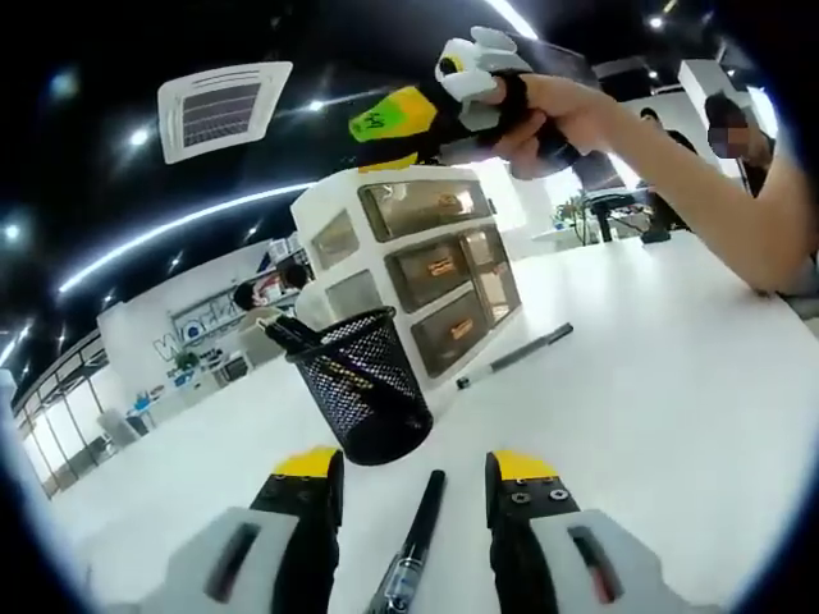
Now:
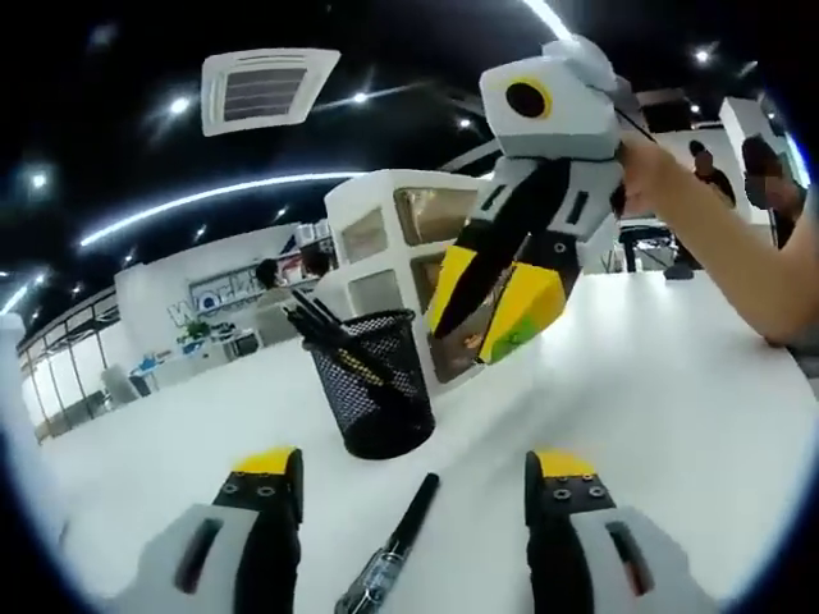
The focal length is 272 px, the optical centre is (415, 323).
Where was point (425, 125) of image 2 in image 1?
hidden
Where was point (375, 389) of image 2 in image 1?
[366, 392]
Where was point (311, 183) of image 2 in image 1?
[279, 198]
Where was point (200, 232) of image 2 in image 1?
[175, 262]
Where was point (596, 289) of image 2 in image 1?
[574, 264]
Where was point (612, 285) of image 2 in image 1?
[589, 258]
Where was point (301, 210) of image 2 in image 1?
[272, 226]
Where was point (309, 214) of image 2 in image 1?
[280, 229]
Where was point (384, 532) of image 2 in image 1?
[398, 538]
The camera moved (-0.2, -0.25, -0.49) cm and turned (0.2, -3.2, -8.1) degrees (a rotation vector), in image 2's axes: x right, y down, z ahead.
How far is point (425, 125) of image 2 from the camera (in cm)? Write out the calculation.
Same point in image 1: hidden, so can't triangulate
Depth by eye ~ 289.1 cm
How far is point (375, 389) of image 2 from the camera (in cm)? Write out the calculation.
Same point in image 1: (366, 392)
Lens distortion: small
Without the rotation = (366, 392) rotated by (-0.2, 3.2, 8.1) degrees = (372, 386)
Parallax in x = 372 - 375 = -3 px, too small to triangulate
Depth by eye ~ 18.2 cm
